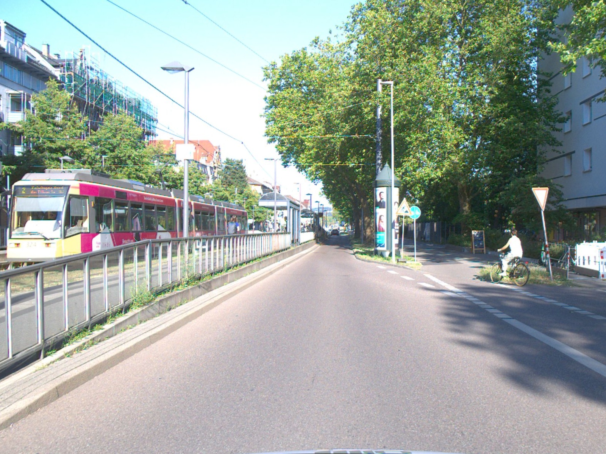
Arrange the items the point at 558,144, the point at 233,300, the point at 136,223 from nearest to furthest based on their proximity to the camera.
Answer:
the point at 233,300 → the point at 136,223 → the point at 558,144

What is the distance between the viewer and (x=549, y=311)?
1259 centimetres

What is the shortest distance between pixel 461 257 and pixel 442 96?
8.99 m

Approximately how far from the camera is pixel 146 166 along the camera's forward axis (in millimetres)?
66403

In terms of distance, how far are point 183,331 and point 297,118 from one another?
47011mm

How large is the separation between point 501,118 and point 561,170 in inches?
215

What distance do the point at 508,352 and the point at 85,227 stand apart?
57.6 feet

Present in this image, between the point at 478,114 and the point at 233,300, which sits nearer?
the point at 233,300

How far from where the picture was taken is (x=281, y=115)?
52.5m

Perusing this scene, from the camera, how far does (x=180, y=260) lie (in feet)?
38.8

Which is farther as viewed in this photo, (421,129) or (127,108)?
(127,108)

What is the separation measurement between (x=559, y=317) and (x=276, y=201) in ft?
101

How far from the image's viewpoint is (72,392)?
5860mm

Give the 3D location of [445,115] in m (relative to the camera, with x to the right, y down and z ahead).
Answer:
(9.35, -6.93, 39.54)

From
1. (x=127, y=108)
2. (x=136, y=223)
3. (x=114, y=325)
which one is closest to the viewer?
(x=114, y=325)

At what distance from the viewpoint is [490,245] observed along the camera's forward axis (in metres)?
37.9

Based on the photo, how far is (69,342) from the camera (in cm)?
706

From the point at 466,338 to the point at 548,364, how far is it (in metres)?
2.00

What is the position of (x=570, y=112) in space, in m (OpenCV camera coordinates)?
(17.56, -7.17, 39.34)

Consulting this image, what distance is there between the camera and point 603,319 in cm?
1141

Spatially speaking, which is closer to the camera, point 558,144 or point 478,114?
point 558,144

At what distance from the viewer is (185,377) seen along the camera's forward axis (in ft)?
22.4

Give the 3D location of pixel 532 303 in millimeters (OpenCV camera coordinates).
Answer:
(5373, 1710, 14122)
